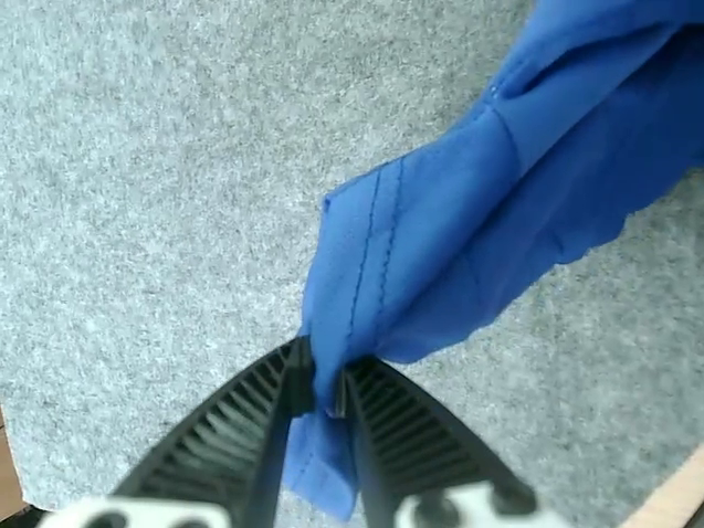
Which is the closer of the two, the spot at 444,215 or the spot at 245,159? The spot at 444,215
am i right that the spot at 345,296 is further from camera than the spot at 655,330 No
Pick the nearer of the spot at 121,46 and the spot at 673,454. The spot at 673,454
